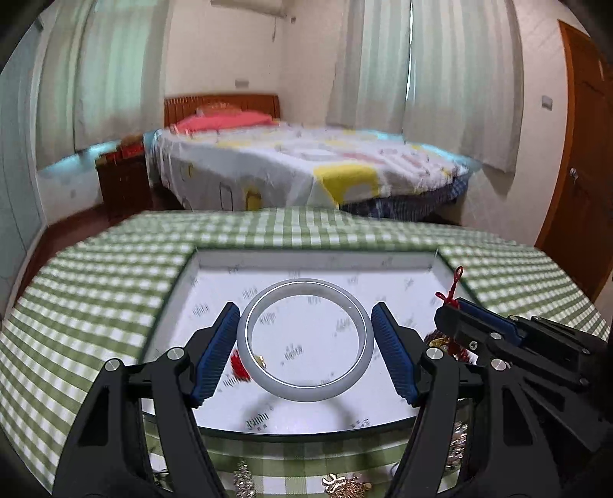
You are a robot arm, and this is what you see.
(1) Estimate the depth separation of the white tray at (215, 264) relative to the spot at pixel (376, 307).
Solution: 17.3 cm
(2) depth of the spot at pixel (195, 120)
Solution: 166.6 cm
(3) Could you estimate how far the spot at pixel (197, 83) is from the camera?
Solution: 177.6 cm
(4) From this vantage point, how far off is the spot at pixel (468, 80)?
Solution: 98.9 cm
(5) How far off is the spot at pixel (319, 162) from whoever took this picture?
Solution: 56.1 cm
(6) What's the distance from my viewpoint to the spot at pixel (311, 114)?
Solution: 223.4 cm
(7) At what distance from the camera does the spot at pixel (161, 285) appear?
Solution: 25.5 cm
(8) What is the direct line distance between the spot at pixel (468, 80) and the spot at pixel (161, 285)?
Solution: 186.5 cm
